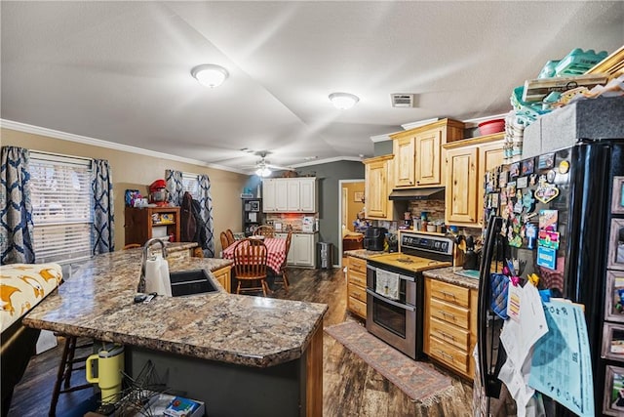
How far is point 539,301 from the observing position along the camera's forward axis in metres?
0.92

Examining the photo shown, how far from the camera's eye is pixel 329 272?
6.11 metres

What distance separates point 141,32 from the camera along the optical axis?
1.52 meters

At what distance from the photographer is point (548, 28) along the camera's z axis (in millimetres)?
1414

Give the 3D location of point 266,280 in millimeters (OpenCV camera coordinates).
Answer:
(-875, 1392, 5453)

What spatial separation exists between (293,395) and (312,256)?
17.8 feet

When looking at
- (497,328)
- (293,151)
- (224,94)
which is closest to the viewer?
(497,328)

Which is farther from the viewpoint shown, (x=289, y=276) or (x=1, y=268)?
(x=289, y=276)

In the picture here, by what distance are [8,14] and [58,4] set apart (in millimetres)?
284

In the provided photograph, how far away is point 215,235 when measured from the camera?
19.7ft

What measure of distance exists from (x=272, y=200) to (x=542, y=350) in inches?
242

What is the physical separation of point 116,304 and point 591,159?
1.93m

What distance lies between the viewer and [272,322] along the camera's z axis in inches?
44.8

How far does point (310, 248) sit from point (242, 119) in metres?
3.95

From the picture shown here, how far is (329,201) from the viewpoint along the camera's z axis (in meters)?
6.63

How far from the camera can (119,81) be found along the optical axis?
2057mm

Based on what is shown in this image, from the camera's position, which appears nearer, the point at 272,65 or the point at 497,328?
the point at 497,328

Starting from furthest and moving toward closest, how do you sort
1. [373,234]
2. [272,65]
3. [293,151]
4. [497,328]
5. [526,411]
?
1. [293,151]
2. [373,234]
3. [272,65]
4. [497,328]
5. [526,411]

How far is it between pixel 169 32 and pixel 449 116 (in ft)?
8.35

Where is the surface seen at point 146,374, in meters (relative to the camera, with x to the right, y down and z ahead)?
(-0.70, 0.70, 1.20)

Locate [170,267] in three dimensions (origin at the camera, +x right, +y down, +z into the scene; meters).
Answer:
(-1.30, 0.53, 2.58)

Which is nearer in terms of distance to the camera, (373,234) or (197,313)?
(197,313)

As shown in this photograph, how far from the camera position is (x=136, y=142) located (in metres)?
3.84
